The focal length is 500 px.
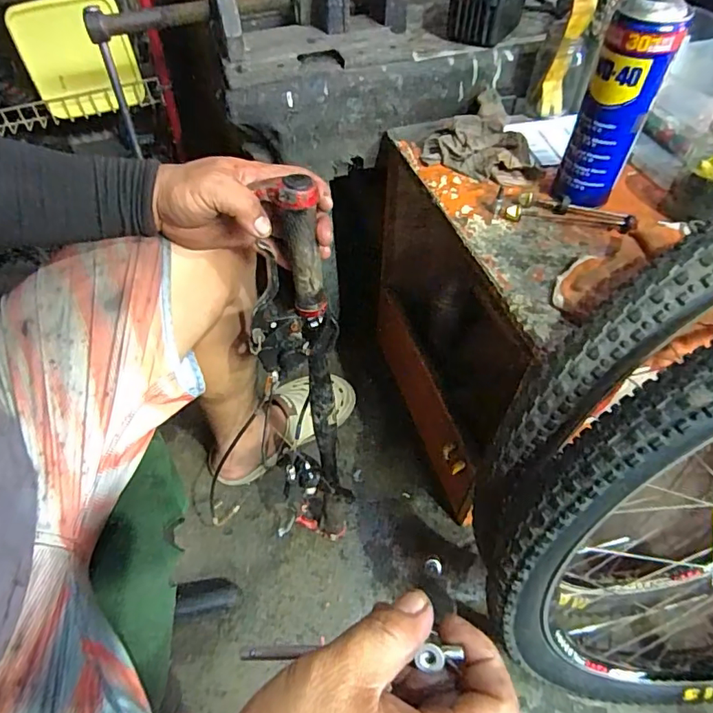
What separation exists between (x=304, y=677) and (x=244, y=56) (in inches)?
27.12

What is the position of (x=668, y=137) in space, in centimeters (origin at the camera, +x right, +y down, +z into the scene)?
(38.1, -27.0, 63.4)

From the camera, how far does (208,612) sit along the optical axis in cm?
74.7

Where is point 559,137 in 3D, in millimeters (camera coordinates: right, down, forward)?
(283, -309, 716)

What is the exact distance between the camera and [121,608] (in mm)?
488

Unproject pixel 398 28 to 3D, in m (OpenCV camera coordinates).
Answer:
(0.056, -0.452, 0.680)

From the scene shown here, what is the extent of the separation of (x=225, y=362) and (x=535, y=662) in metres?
0.485

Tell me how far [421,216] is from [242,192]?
471 mm

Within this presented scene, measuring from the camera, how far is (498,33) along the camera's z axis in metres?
0.703

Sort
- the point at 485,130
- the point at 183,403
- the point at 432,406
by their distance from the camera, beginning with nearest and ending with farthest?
the point at 183,403 < the point at 485,130 < the point at 432,406

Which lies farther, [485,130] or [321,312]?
[485,130]

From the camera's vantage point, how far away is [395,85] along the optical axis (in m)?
0.691

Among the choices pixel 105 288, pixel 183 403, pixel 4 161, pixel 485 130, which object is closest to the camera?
pixel 4 161

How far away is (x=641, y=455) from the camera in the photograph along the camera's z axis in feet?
1.227

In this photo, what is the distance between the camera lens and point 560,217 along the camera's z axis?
23.26 inches

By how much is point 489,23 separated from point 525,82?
0.314 feet

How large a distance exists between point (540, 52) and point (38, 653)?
2.820 feet

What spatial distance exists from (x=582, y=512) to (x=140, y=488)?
44.9cm

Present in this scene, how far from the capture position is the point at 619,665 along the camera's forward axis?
65.4cm

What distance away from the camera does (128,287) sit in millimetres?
465

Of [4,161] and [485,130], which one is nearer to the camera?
[4,161]

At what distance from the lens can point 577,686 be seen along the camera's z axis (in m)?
0.630

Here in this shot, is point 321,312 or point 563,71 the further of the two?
point 563,71
